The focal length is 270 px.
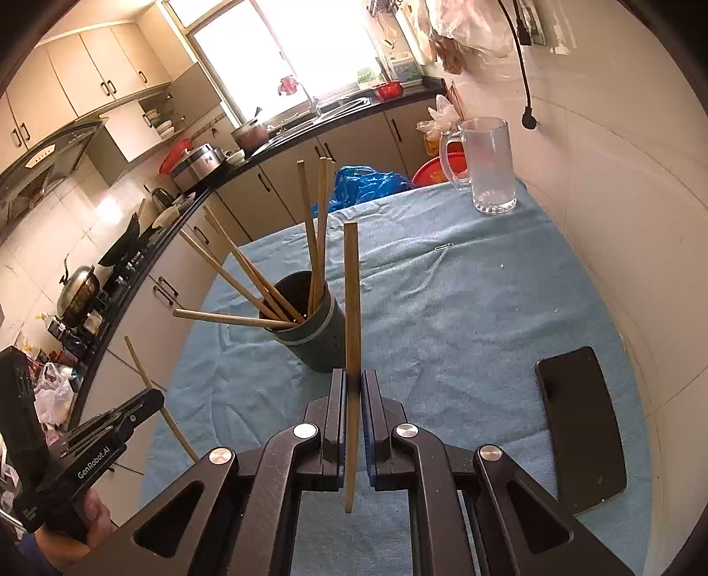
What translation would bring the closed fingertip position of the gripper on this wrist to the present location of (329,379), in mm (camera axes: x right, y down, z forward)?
(-24, 52, 189)

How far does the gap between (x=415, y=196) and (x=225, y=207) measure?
56.15 inches

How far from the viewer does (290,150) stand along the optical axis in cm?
126.1

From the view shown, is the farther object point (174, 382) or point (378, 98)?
point (378, 98)

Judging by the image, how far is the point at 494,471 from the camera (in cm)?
5.4

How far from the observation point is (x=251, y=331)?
430mm

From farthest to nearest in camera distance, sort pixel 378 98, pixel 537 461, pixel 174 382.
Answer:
1. pixel 378 98
2. pixel 174 382
3. pixel 537 461

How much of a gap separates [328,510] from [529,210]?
1.651 ft

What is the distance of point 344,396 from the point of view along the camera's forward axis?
0.330ft

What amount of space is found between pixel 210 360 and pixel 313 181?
1257 millimetres

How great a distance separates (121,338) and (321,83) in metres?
1.878

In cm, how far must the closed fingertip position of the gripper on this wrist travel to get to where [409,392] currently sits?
16.3

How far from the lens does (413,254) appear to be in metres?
0.395

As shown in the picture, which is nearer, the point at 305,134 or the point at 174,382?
the point at 174,382

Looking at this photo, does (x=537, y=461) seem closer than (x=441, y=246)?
Yes

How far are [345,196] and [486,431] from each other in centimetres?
87.2

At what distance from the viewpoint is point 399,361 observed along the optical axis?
298 mm

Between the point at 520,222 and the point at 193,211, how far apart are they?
4.903 feet

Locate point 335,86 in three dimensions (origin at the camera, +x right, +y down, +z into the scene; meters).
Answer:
(-0.092, -1.493, 1.400)

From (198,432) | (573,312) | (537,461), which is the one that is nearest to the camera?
(537,461)

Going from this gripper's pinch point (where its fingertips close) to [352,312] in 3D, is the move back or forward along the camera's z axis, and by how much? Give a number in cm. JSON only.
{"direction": "back", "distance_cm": 1.9}

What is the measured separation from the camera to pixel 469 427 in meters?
0.221

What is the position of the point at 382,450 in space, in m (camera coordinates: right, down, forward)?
(0.010, 0.042, 0.071)

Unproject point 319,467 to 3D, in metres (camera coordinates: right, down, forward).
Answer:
(-0.008, 0.045, 0.066)

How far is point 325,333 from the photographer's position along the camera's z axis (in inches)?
10.82

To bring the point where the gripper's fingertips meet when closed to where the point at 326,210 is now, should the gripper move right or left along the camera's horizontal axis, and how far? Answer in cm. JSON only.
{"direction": "left", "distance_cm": 2.2}

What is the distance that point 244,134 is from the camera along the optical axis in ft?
4.716
